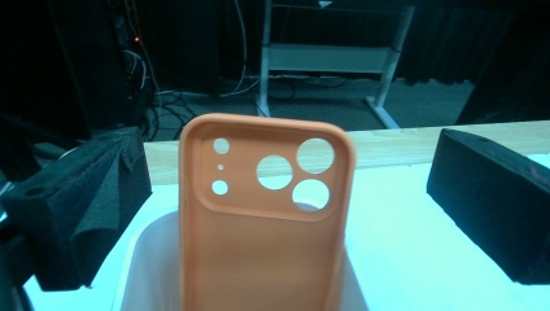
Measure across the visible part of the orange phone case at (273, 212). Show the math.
Physical span ≈ 7.7 cm
Edges: (179, 212), (346, 212)
Span in pixels = 346 - 179 = 167 px
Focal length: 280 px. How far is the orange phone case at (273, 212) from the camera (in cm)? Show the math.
Depth = focal length × physical span / span in pixels = 280 × 7.7 / 167 = 12.9 cm
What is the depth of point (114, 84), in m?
1.25
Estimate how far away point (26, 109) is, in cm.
108.7
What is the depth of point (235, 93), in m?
1.83
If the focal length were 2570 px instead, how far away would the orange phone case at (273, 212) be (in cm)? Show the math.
Depth = focal length × physical span / span in pixels = 2570 × 7.7 / 167 = 118.5 cm
